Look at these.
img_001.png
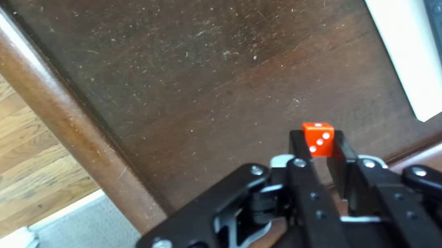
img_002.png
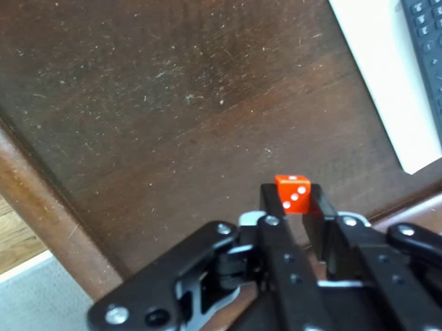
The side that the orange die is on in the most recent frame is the right.
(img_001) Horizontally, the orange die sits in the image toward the right.
